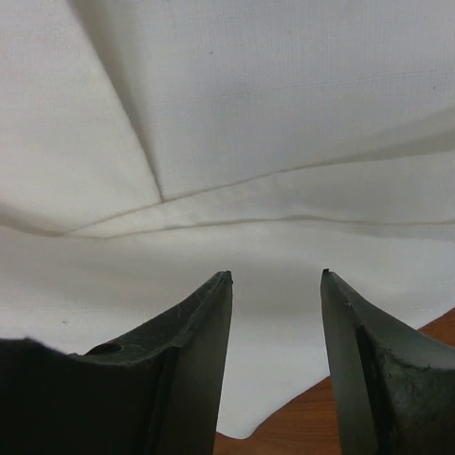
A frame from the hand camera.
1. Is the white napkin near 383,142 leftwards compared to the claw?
No.
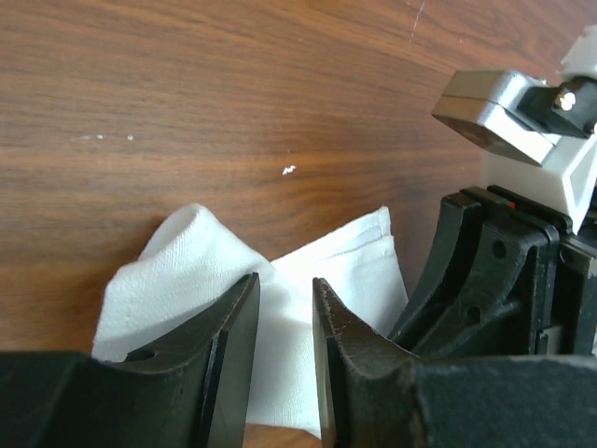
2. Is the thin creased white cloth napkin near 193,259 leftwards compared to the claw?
Yes.
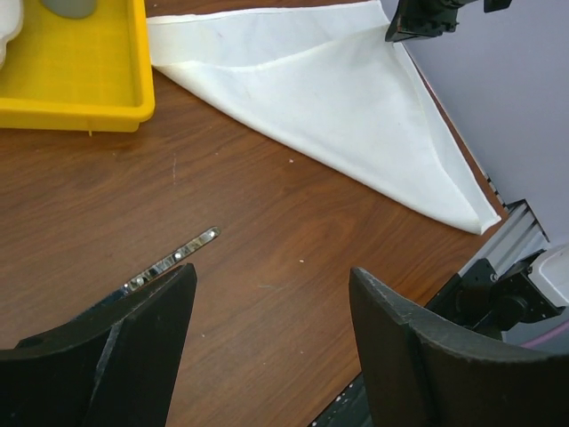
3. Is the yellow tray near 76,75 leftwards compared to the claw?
Yes.
